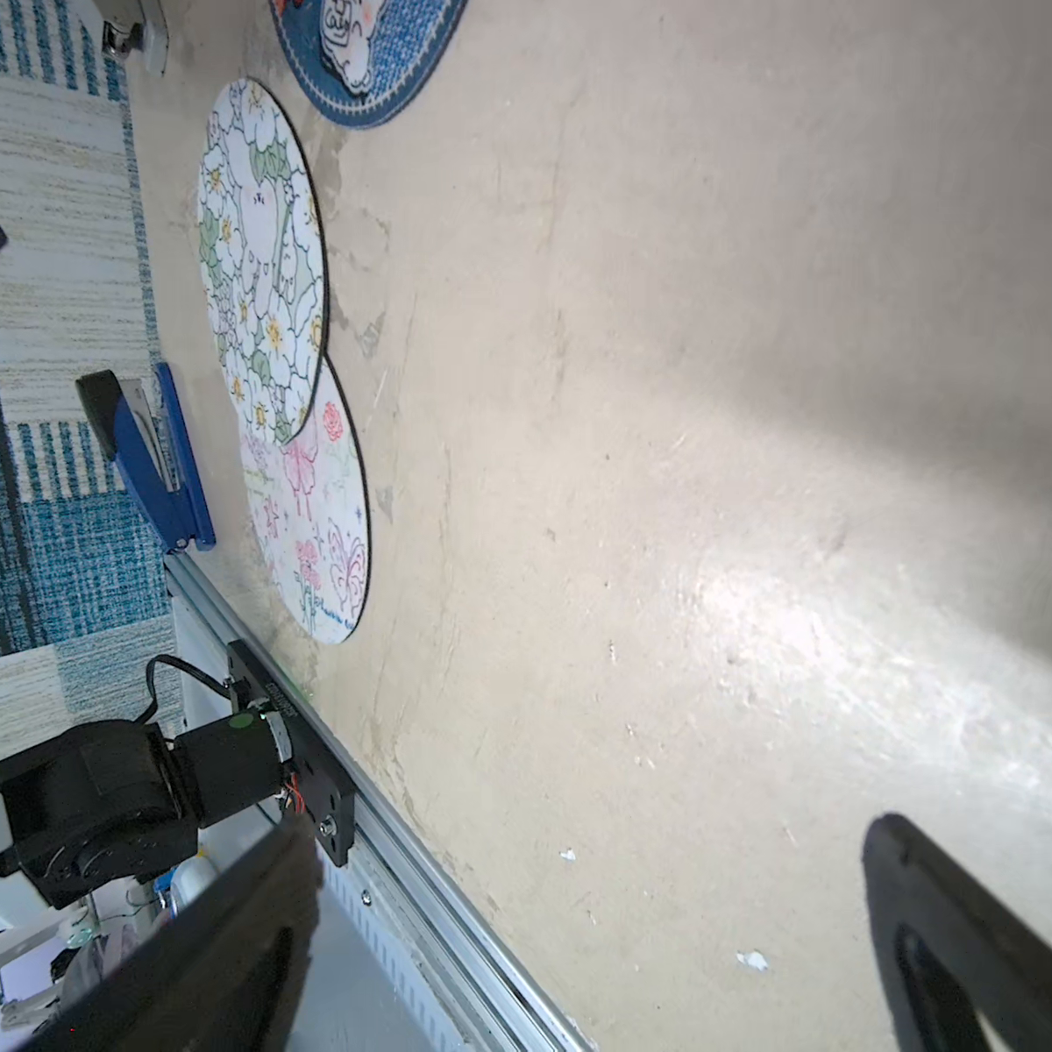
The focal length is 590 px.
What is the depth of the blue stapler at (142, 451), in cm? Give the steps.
True span: about 13.4 cm
Edge pixels: (125, 385), (170, 552)
Span in the image = sqrt((170 - 125)^2 + (552 - 385)^2) = 173 px
Distance from the camera = focal length * true span / span in the image = 590 * 13.4 / 173 = 45.7 cm
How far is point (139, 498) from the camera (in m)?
0.48
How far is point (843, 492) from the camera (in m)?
0.14
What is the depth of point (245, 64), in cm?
30.7
